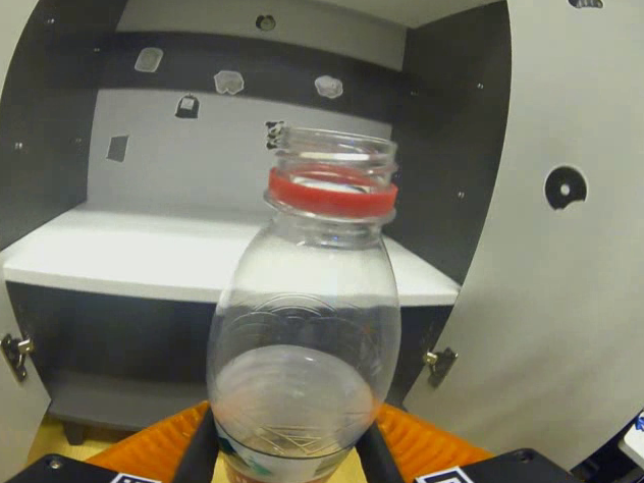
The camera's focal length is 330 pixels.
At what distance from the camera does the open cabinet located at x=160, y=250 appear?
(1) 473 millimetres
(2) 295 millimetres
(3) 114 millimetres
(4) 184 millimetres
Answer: 2
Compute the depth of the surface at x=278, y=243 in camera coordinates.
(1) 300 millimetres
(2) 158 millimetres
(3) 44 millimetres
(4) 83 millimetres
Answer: 4
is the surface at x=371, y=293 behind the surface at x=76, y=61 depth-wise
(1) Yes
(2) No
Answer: 2
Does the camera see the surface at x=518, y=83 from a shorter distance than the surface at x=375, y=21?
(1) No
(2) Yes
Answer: 2
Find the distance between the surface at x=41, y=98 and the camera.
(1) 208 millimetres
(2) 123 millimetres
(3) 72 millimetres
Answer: 1
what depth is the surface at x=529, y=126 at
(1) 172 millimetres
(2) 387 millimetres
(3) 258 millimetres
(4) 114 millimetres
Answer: 3
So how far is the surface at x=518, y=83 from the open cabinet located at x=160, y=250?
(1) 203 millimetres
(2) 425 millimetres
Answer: 2
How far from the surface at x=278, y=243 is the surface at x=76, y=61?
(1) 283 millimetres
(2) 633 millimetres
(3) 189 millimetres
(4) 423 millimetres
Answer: 4
